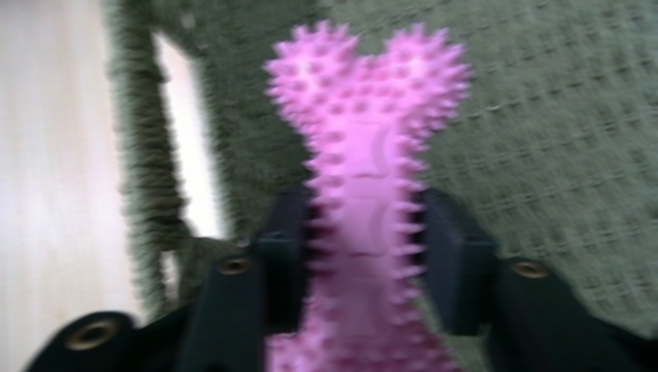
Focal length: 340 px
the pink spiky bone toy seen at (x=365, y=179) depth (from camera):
0.077 meters
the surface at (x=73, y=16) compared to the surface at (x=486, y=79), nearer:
the surface at (x=486, y=79)
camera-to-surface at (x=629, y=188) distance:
0.161 meters
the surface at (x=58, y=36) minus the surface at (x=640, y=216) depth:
0.115 meters
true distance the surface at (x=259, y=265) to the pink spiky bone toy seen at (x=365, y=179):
0.030 meters
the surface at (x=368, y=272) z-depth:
0.075 meters
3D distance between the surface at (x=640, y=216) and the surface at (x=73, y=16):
0.404 meters
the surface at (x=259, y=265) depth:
0.067 meters
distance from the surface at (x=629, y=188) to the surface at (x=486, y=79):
0.086 meters
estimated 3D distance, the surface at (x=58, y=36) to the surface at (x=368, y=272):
0.335 meters
